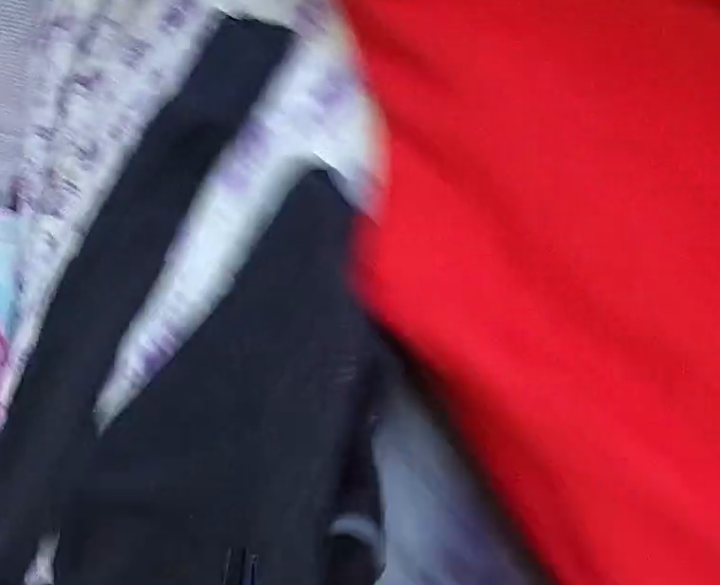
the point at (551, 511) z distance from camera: 0.08 meters.
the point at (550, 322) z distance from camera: 0.09 meters.
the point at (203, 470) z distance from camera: 0.17 meters.
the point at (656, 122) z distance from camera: 0.09 meters.
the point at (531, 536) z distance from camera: 0.08 meters.
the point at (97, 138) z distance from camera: 0.63 meters.
